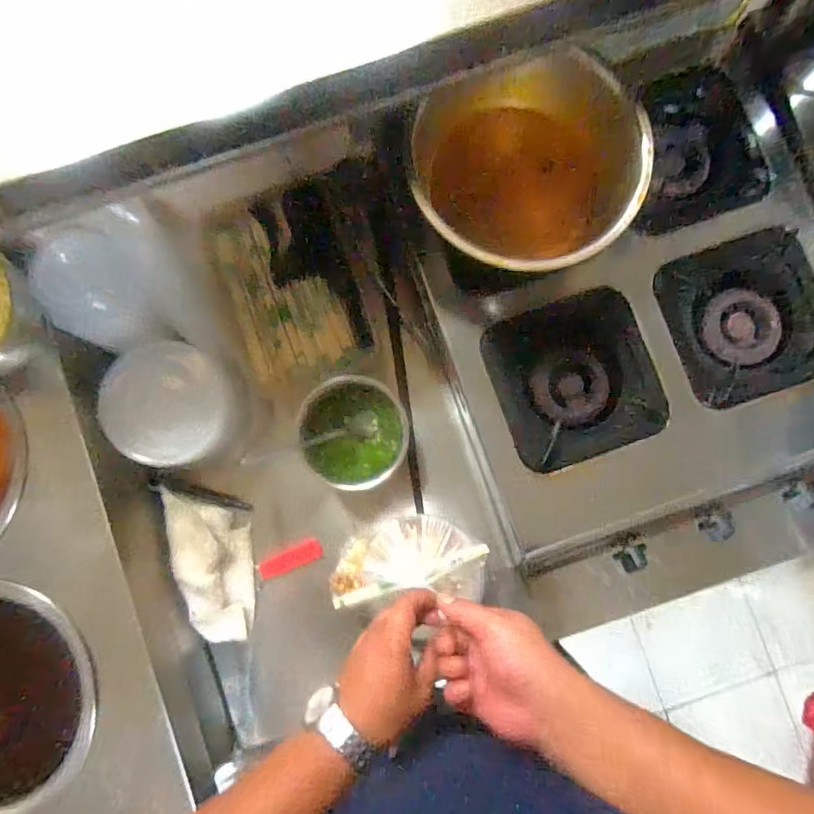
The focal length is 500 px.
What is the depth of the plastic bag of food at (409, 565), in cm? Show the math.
Edge pixels: (337, 565), (489, 552)
Real span ≈ 17.8 cm
Apparent span = √((489 − 337)² + (565 − 552)²) = 153 px
Depth = focal length × real span ÷ apparent span = 500 × 17.8 ÷ 153 = 58.2 cm
